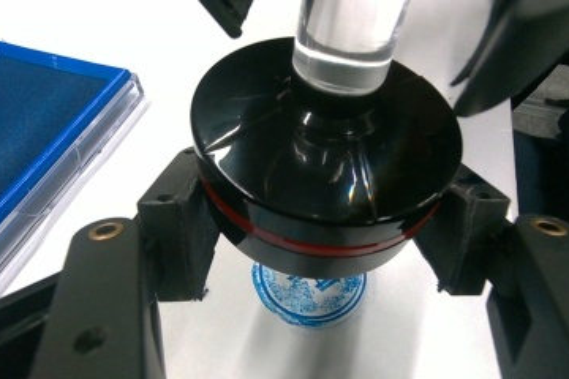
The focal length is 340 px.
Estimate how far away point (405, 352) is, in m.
0.116
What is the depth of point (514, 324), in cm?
6.4
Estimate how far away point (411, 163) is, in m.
0.062
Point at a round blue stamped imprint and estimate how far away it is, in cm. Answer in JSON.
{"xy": [310, 292], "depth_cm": 12.7}
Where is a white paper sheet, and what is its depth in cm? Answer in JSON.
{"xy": [399, 332], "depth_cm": 11.9}
